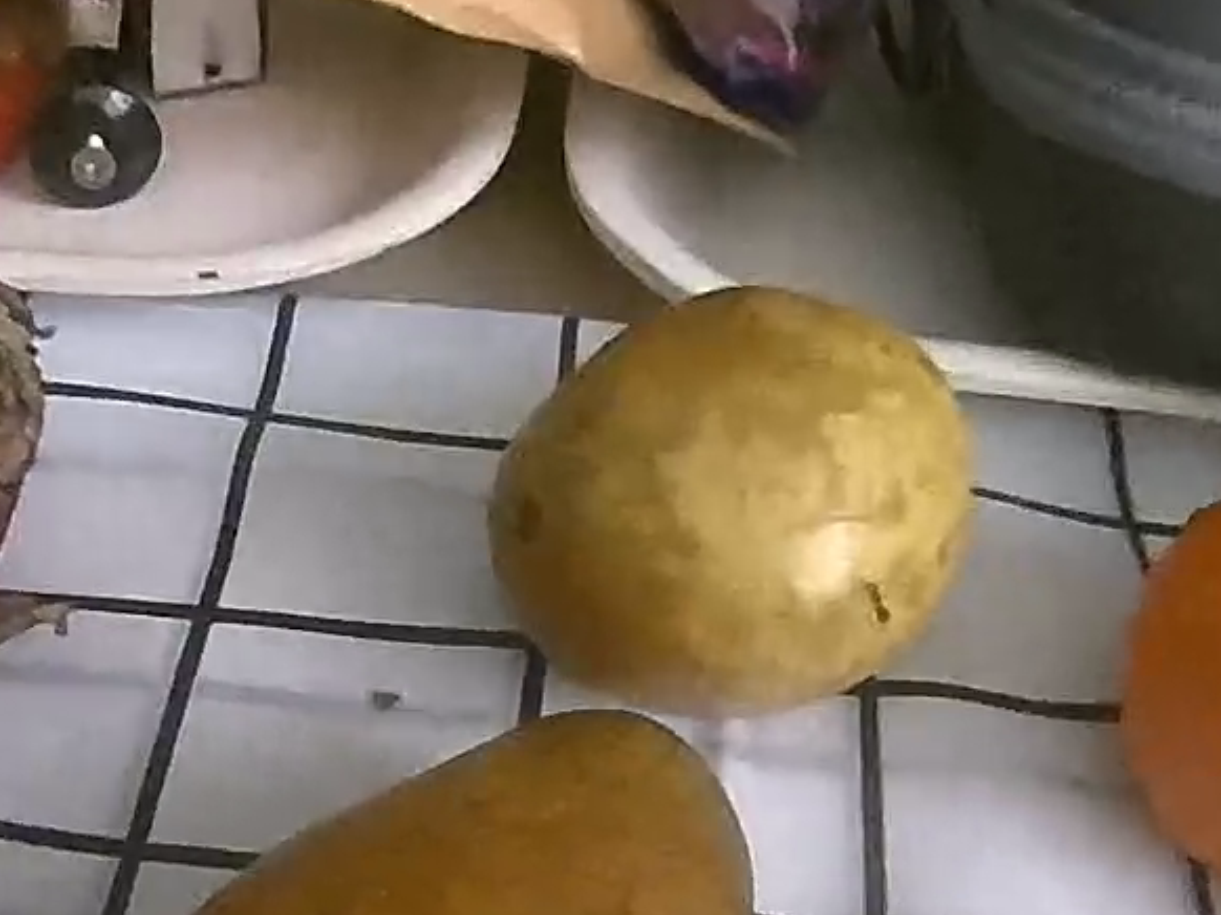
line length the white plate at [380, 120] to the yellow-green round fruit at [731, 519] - 14.6cm
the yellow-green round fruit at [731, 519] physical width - 6.0cm
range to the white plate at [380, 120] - 28.9cm
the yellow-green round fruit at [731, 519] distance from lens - 17.5cm
